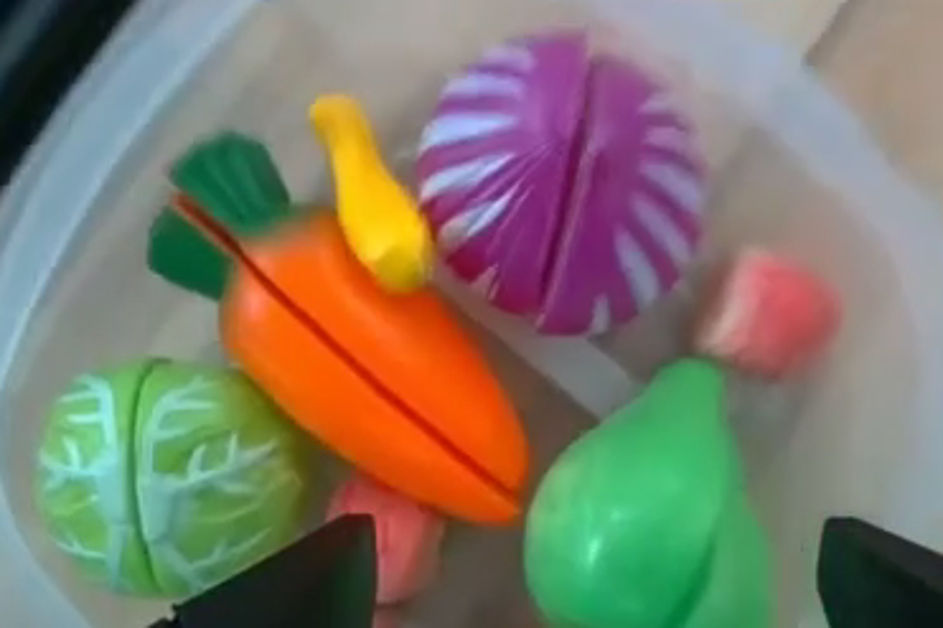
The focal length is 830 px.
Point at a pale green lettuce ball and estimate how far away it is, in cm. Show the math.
Location: (171, 479)
Edge pixels: (36, 469), (302, 486)
Size in the image = √((302 − 36)² + (486 − 469)²) = 267 px
Real size ≈ 5.0 cm
Depth = focal length × real size / size in the image = 830 × 5.0 / 267 = 15.5 cm
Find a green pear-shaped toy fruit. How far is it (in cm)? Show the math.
Location: (646, 547)
Edge pixels: (526, 576), (753, 519)
Size in the image = √((753 − 526)² + (576 − 519)²) = 234 px
Real size ≈ 4.3 cm
Depth = focal length × real size / size in the image = 830 × 4.3 / 234 = 15.3 cm
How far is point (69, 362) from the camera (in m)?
0.202
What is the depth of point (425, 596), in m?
0.195
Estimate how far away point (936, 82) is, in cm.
18.2
